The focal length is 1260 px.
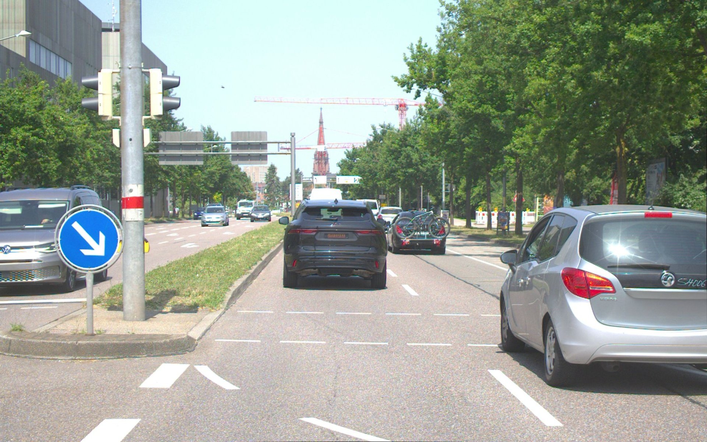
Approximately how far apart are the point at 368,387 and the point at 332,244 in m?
11.5

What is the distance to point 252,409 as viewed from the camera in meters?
9.24

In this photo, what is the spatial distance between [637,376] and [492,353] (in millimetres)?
3465

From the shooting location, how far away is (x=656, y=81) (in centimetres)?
3136

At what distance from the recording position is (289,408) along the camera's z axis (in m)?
9.36

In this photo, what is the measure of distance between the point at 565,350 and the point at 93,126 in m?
68.9

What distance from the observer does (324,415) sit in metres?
9.22

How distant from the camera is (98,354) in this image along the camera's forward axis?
12192 millimetres

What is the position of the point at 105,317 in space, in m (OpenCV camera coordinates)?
(-3.11, 1.27, 15.98)

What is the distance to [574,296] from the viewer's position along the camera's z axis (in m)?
10.0

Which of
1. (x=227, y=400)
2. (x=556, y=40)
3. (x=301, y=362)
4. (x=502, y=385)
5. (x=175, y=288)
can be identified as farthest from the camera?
(x=556, y=40)

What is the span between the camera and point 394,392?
10.3 m

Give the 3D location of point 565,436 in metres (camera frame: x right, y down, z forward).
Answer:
(1.44, 1.47, 8.46)

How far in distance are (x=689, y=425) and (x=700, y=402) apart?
1.18 metres

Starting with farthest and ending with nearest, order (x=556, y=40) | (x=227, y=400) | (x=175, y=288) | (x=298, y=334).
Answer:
1. (x=556, y=40)
2. (x=175, y=288)
3. (x=298, y=334)
4. (x=227, y=400)

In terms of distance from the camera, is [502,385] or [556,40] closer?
[502,385]

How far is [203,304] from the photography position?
17593 millimetres

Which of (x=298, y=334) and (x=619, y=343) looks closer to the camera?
(x=619, y=343)

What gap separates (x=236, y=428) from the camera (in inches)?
335

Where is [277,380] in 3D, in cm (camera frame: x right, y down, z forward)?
(-64, 141, 1093)

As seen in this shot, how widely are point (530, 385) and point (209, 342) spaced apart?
4.12 metres

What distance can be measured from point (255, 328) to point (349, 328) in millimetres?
1167

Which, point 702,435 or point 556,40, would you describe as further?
point 556,40
